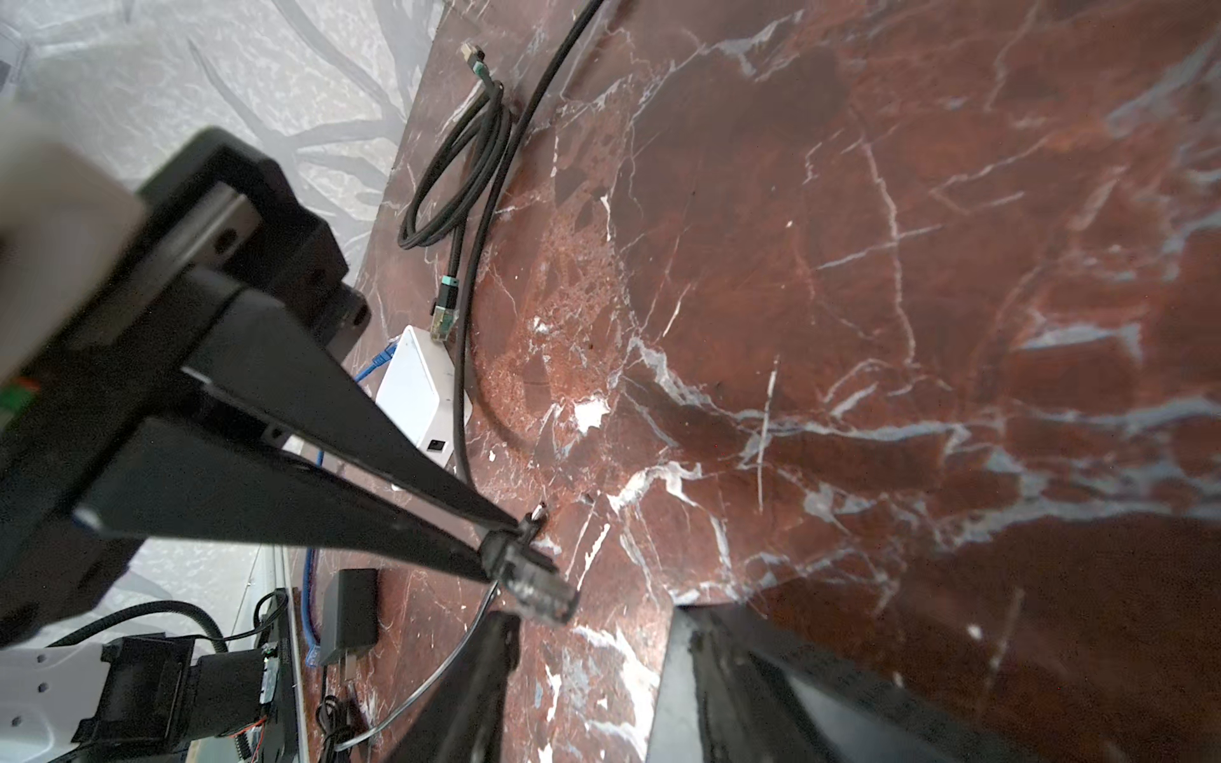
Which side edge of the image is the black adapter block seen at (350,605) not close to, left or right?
Right

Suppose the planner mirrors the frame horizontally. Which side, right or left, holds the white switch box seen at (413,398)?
Right

